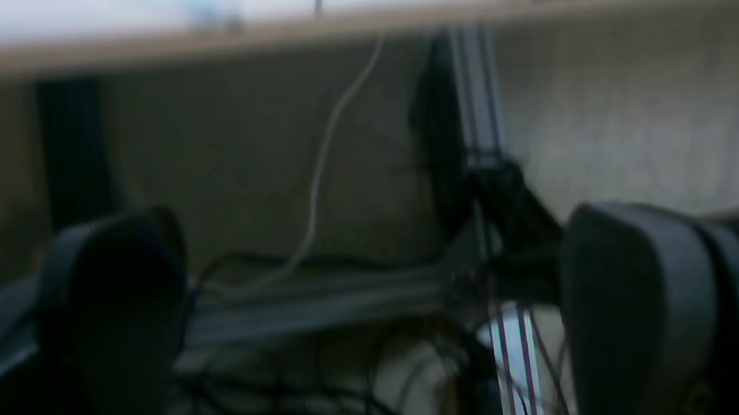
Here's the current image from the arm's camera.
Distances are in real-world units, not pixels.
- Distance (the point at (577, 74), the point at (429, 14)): 84.1 cm
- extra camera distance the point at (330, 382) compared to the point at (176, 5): 72.0 cm
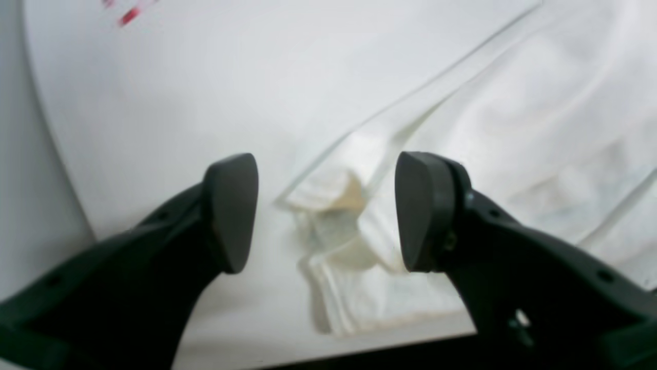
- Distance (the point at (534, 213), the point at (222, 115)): 27.8 cm
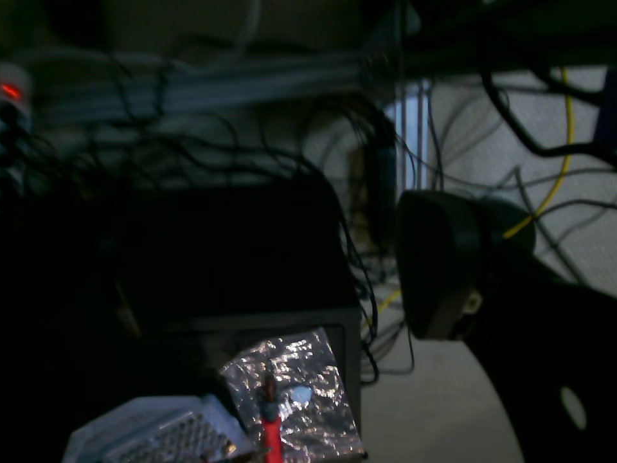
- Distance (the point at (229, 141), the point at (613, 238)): 92.8 cm
